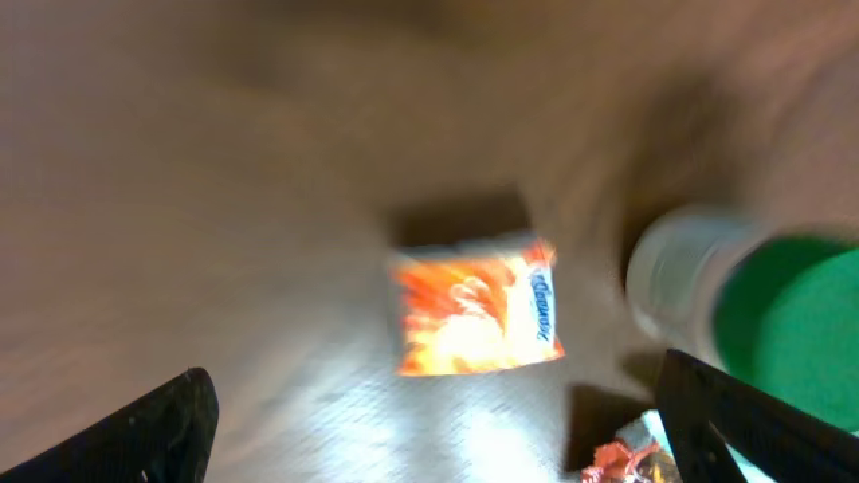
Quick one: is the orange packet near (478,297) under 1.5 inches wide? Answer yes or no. no
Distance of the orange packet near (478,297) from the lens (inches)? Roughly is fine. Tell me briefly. The range from the camera to the orange packet near (478,297) is 7 inches.
